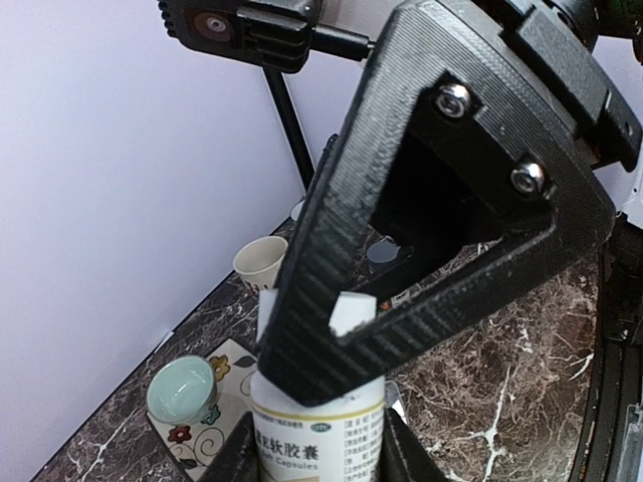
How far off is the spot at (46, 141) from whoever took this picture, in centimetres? roughly 44.3 cm
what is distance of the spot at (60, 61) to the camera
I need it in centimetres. roughly 42.7 cm
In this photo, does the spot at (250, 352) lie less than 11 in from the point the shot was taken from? no
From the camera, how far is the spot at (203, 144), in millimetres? roughly 694 mm
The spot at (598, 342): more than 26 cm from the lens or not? yes
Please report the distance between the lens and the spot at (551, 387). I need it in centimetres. roughly 33.9 cm
